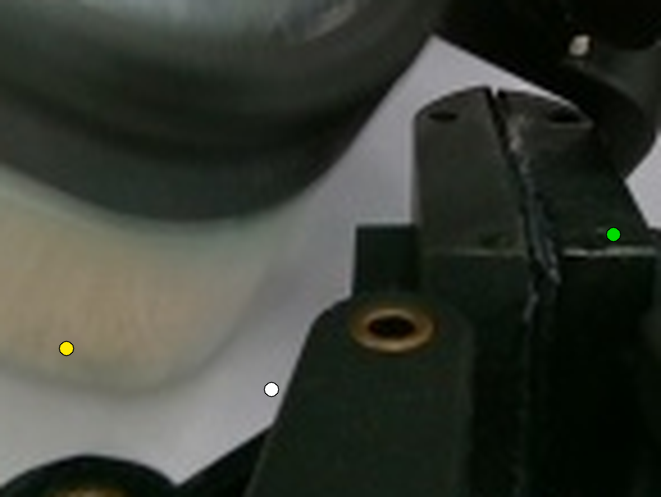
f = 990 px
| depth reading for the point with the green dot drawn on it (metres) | 0.083 |
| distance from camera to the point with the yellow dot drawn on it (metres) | 0.138 |
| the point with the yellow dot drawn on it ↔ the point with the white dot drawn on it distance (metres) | 0.029 |
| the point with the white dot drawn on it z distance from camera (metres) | 0.144 |
